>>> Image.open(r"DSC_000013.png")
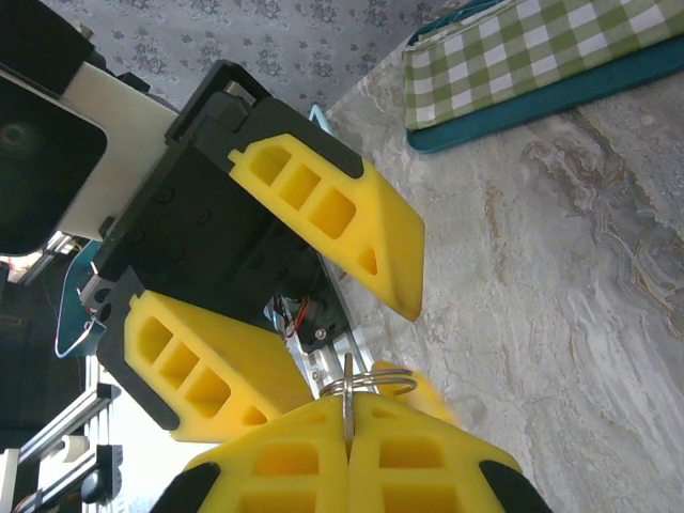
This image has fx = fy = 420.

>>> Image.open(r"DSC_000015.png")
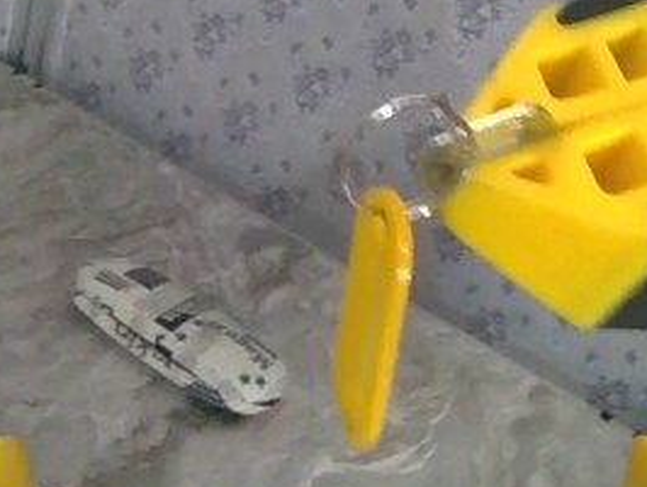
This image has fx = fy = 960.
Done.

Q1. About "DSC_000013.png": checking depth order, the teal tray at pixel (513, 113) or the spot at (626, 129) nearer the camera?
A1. the spot at (626, 129)

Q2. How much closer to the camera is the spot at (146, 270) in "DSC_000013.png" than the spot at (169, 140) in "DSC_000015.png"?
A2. 81.8 cm

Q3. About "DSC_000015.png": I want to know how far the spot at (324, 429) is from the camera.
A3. about 65.4 cm

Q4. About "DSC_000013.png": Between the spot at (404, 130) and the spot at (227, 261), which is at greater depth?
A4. the spot at (404, 130)

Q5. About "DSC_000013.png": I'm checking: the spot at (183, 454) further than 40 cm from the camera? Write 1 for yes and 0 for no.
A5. 1

